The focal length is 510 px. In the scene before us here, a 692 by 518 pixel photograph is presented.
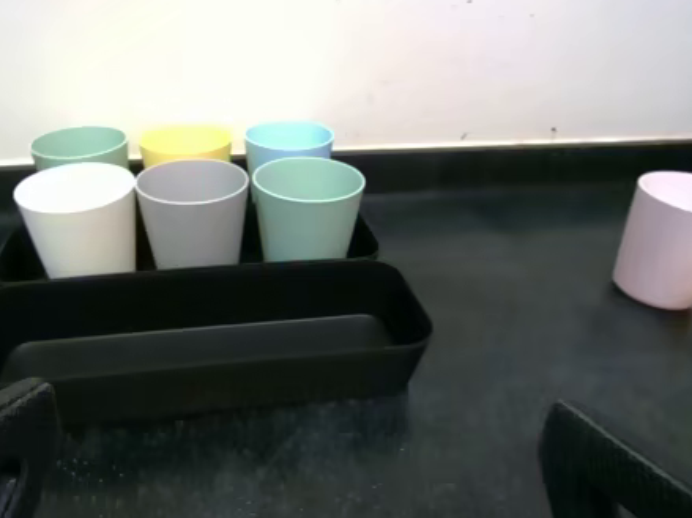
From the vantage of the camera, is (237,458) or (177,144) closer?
(237,458)

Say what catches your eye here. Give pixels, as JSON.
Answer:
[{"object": "stored cups", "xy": [193, 211]}]

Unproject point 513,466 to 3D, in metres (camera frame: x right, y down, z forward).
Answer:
(0.092, 0.117, 0.300)

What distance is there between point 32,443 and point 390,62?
1.606 feet

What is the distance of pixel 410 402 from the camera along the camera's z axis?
0.33 metres

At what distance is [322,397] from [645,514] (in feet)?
0.80

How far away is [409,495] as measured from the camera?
0.27 metres

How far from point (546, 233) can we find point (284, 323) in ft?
1.03

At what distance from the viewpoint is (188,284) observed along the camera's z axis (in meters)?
0.33

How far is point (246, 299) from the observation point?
1.137 ft

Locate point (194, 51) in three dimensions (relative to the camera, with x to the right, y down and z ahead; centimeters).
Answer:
(-14.0, -19.3, 45.8)

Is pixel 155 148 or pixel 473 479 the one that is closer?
pixel 473 479

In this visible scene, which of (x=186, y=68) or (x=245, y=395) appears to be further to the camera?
(x=186, y=68)

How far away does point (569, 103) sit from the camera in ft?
1.92

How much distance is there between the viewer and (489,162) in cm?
58.4

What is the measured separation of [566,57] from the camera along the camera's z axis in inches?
21.95

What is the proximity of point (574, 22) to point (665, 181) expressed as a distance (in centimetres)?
19.8

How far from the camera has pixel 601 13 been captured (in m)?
0.55
